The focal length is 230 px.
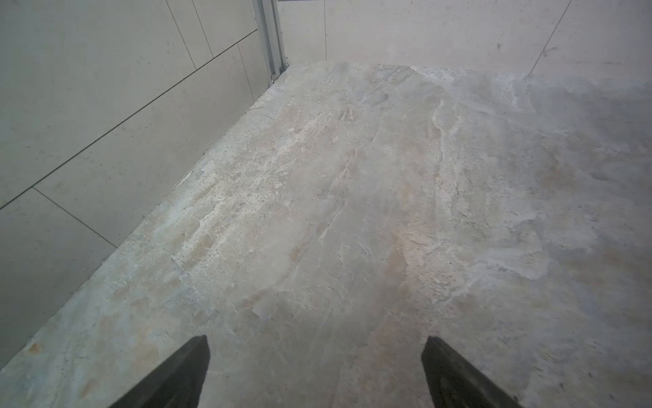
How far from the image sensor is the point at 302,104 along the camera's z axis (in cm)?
31.4

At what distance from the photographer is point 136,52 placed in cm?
21.8

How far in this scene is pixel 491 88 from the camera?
292 millimetres

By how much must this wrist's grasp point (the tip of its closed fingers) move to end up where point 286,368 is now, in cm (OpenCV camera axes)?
(-1.7, 3.2, 3.8)

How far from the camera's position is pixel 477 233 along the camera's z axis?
172mm

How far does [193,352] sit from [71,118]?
224 mm

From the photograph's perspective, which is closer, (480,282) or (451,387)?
(451,387)

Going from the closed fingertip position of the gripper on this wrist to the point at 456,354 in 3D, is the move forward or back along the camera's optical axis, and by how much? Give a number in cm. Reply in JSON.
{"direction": "back", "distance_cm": 1.9}

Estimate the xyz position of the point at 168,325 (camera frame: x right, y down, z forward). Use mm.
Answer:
(-100, 69, 153)

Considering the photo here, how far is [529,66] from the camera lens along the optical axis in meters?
0.319

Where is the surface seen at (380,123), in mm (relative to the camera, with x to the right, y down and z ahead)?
(74, -100, 266)

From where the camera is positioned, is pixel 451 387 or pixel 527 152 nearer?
pixel 451 387

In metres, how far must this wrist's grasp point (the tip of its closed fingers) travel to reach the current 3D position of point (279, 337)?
0.057

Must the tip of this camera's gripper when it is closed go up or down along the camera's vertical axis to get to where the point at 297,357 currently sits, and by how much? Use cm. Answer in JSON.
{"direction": "down", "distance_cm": 2.8}

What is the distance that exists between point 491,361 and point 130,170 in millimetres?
330

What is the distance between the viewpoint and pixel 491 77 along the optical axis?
1.014 ft

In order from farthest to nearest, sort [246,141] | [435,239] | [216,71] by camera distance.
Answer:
1. [216,71]
2. [246,141]
3. [435,239]

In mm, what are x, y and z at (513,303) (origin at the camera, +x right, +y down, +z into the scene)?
(123, 52, 141)

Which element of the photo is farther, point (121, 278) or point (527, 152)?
point (527, 152)

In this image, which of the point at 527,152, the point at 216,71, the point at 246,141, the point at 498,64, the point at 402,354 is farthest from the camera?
the point at 498,64

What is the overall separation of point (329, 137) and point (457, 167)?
0.133m

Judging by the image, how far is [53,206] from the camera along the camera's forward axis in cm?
18.9

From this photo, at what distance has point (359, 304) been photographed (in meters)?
0.150

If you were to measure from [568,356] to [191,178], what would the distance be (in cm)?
32.0

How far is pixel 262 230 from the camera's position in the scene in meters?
0.193

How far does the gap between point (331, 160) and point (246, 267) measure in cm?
12.9
